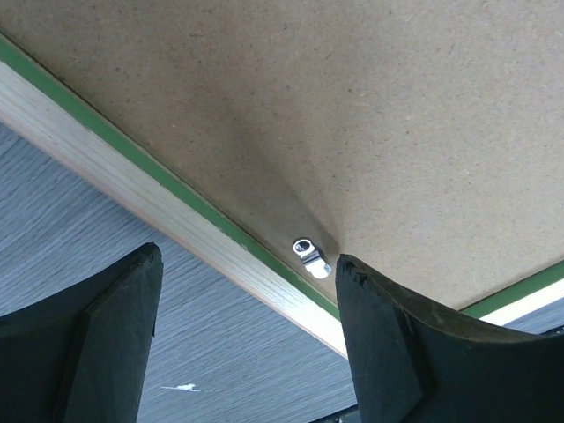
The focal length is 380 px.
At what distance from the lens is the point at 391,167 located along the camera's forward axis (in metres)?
0.135

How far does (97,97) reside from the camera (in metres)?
0.106

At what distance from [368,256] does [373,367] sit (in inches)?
2.51

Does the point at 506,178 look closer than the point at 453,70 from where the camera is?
No

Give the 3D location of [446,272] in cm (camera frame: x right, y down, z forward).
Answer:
(7.3, 2.7, 17.5)

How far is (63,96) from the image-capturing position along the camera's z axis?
10.0 cm

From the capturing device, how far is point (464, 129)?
5.07 inches

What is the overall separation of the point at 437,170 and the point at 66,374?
0.415 feet

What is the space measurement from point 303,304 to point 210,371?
0.308 ft

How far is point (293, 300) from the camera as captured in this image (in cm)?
15.9

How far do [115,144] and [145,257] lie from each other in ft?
0.133

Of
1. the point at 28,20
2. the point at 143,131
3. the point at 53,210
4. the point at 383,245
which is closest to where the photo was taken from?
the point at 28,20

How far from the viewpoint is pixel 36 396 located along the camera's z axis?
0.201ft

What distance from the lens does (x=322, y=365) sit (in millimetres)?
231

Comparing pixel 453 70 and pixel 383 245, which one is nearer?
pixel 453 70

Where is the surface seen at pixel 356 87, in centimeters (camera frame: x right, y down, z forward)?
(2.2, -3.7, 11.5)

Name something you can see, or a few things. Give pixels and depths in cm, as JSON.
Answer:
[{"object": "small metal clip", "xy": [312, 256], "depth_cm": 15.4}, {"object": "rail", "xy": [86, 150], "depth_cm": 10.6}]

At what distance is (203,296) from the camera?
0.585ft
